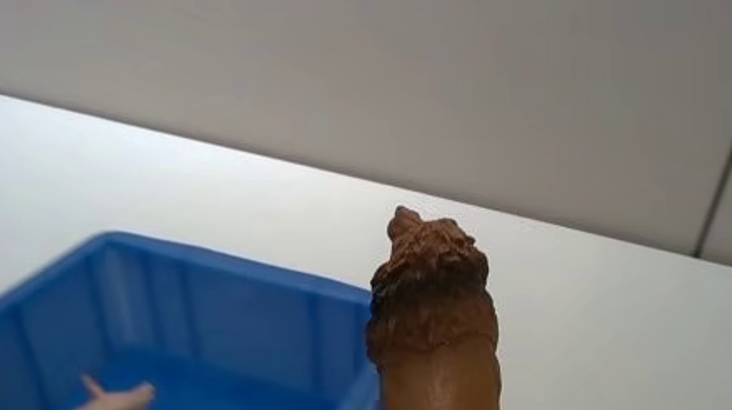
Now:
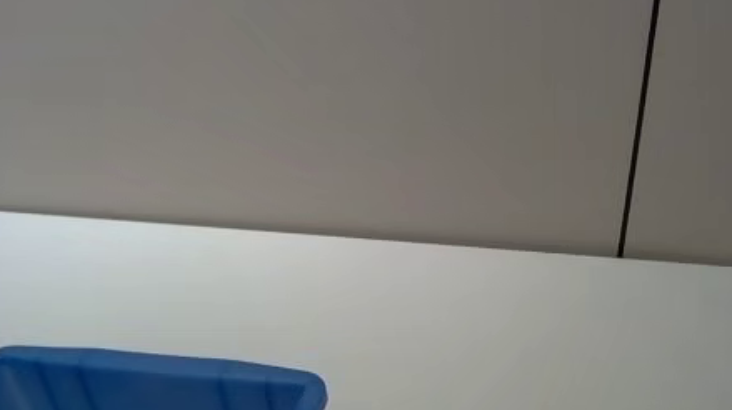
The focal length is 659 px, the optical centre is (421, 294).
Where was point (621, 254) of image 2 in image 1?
[698, 253]
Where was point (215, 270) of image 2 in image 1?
[299, 204]
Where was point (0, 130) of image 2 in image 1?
[113, 38]
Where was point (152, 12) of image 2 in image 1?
out of view
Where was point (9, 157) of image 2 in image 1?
[116, 65]
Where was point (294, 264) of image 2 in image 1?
[376, 210]
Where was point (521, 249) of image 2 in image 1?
[599, 232]
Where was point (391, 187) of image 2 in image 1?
[481, 151]
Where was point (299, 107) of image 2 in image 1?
[407, 57]
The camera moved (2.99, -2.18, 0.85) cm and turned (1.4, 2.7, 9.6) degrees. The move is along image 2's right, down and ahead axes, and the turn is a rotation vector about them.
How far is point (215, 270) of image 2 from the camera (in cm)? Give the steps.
Match in image 1: (299, 204)
Lens distortion: small
Corrected for the turn = (299, 204) rotated by (-1.4, -2.7, -9.6) degrees = (255, 244)
Disparity in x = 255 - 215 = 40 px
Pixels from centre = 255 - 421 = -166 px
Depth = (focal length * move right - pixels from centre * move ahead) / disparity = (659 * 2.99 - (-166) * 0.85) / 40 = (1970.41 - (-141.1)) / 40 = 2111.51 / 40 = 52.8 cm
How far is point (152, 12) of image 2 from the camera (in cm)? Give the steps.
Match in image 1: out of view, so can't triangulate
Depth by eye ~ 49.3 cm
